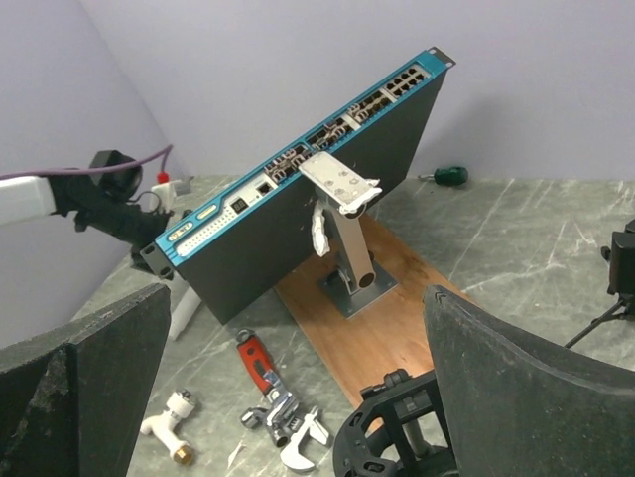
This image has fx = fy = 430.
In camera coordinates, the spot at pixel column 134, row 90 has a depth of 1.02 meters.
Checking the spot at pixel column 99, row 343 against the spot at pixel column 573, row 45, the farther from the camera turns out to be the spot at pixel column 573, row 45.
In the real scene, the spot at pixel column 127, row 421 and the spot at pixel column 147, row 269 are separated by 0.69 meters, point to point.
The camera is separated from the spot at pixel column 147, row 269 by 0.76 meters.
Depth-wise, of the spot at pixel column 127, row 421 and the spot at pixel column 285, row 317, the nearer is the spot at pixel column 127, row 421.
